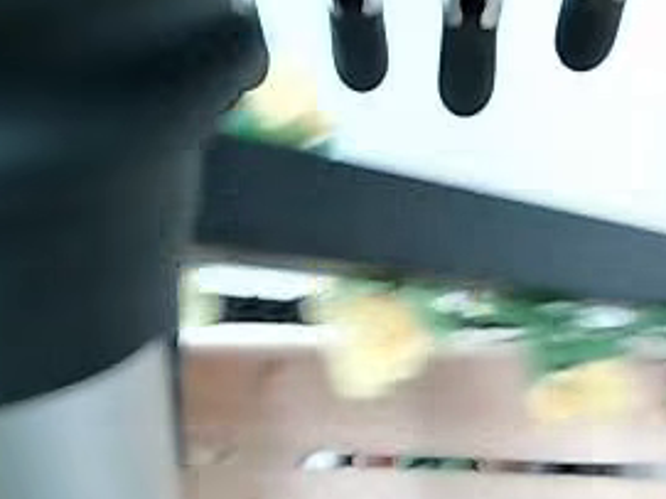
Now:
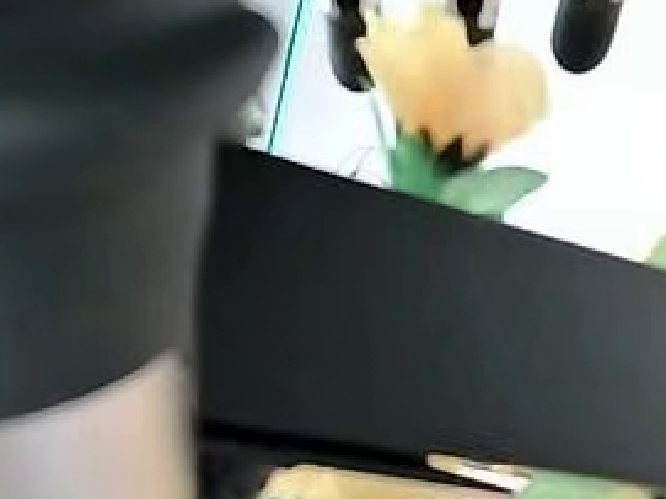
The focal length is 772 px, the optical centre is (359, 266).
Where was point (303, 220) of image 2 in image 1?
moved
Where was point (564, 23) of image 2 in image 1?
on the gripper
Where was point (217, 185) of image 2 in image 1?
on the gripper
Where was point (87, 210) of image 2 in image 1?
on the gripper
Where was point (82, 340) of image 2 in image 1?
on the gripper
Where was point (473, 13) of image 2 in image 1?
on the gripper
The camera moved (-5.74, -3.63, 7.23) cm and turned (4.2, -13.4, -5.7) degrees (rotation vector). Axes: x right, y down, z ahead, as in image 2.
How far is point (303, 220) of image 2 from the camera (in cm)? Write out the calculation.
In image 1: it moved, so can't triangulate
Depth ≈ 10.5 cm
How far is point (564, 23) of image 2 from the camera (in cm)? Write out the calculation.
In image 1: it moves with the camera, so can't triangulate
Depth ≈ 16.7 cm
